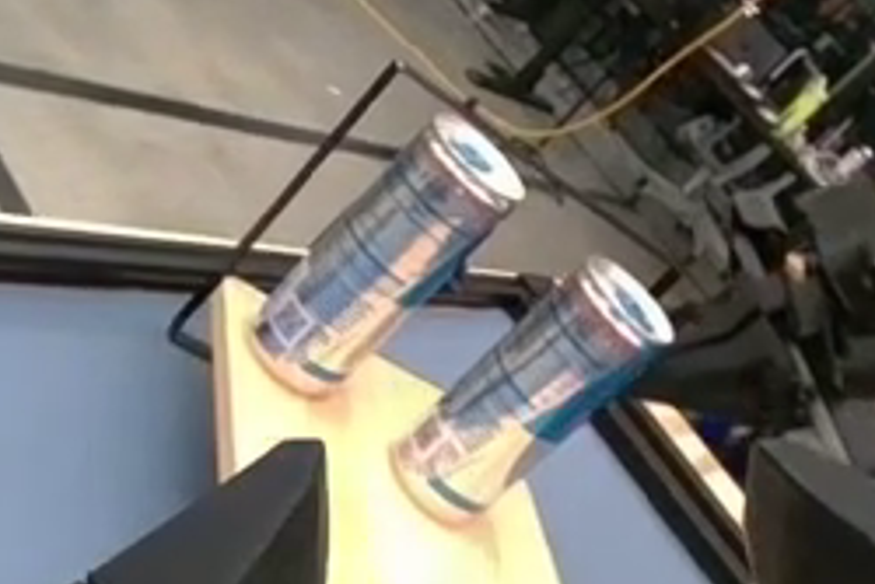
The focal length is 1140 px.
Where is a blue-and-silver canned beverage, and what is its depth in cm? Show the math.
Position in the image: (390, 253)
Edges: (341, 218), (424, 298)
Size in pixels = sqrt((424 - 341)^2 + (298 - 218)^2) = 115 px
Real size ≈ 4.8 cm
Distance = focal length * real size / size in pixels = 1140 * 4.8 / 115 = 47.6 cm
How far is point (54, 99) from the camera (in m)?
2.164
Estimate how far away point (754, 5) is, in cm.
338.9
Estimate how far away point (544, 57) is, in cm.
367.2
